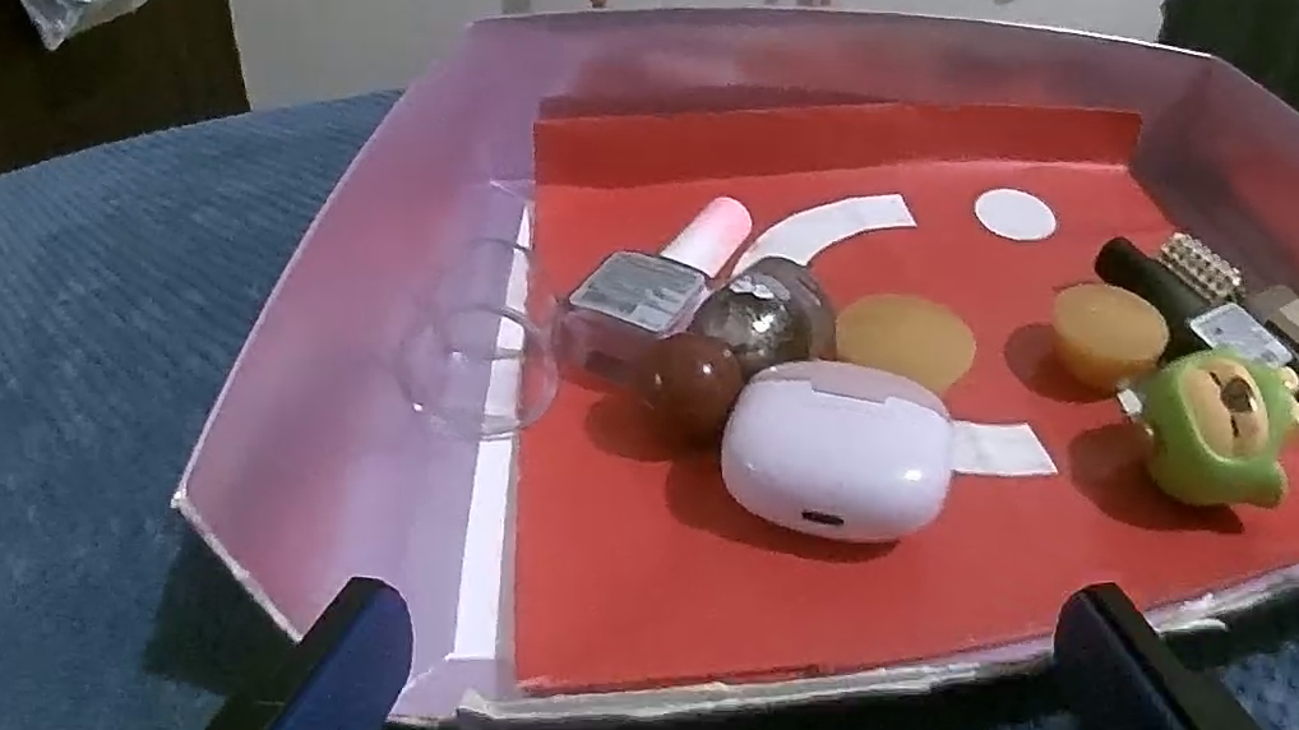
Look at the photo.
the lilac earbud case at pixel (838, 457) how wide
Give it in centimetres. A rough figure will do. 5
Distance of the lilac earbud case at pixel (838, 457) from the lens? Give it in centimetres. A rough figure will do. 16
